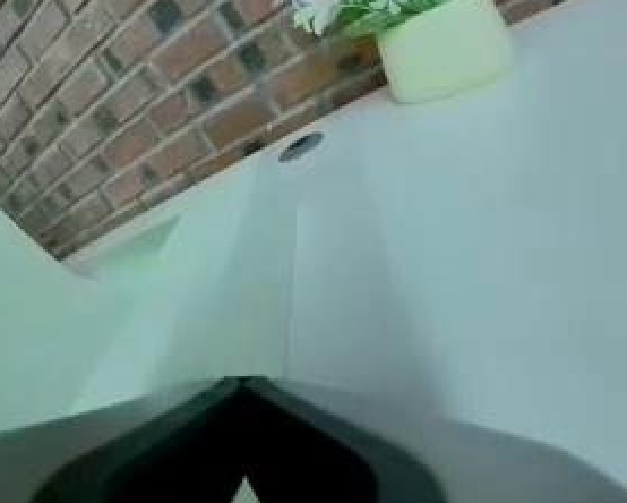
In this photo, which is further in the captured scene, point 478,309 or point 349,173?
point 349,173

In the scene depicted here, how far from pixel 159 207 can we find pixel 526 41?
0.55 m

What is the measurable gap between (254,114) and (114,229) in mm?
361

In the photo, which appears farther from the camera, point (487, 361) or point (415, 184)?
point (415, 184)

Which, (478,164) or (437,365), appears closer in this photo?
(437,365)

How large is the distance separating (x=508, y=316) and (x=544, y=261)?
0.03m

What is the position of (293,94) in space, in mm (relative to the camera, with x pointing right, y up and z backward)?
(-22, 211, -430)

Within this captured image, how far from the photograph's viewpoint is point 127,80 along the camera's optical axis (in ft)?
1.34

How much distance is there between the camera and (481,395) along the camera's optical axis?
123 millimetres

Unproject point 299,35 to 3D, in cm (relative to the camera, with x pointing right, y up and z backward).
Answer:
(-0.8, 27.0, -38.0)

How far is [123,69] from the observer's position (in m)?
0.40

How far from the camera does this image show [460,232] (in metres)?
0.18

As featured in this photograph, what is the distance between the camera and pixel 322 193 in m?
0.28

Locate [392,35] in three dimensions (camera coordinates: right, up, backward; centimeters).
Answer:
(7.6, 18.6, -26.8)

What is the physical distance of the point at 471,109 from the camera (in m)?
0.26

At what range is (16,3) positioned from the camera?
0.31 meters

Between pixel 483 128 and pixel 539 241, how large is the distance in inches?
4.68

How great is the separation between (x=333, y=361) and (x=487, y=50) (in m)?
0.28

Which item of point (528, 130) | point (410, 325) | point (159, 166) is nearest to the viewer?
point (410, 325)

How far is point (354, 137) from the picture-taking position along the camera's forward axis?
0.33 m

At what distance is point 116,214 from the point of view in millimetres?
570

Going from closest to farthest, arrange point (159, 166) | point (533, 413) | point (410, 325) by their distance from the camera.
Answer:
point (533, 413)
point (410, 325)
point (159, 166)

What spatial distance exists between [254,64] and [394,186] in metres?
0.29
